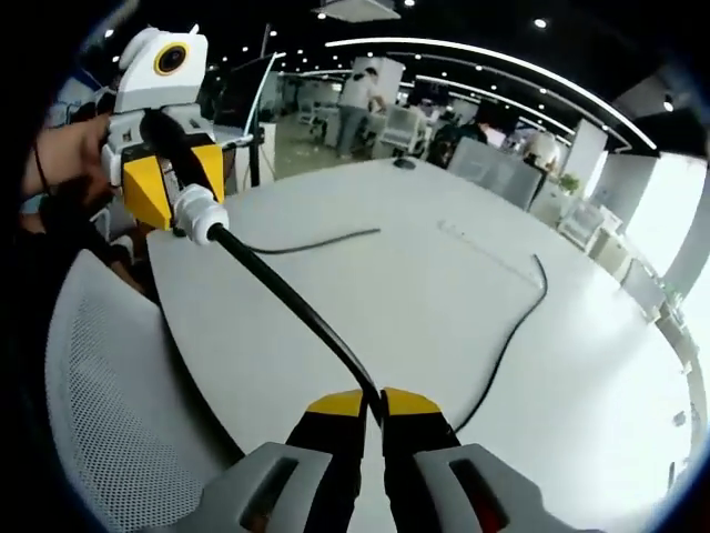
### Which is the closer of the two, the spot at <260, 88> or the gland seen at <200, 217>?
A: the gland seen at <200, 217>
B: the spot at <260, 88>
A

### Which is at less depth: the spot at <332, 318> or the spot at <288, 231>?
A: the spot at <332, 318>
B: the spot at <288, 231>
A

### Say the depth of the spot at <518, 449>.
A: 34 inches
B: 3 inches
C: 7 inches
D: 16 inches
C

### The spot at <425, 251> closer than the spot at <375, 204>?
A: Yes
B: No
A

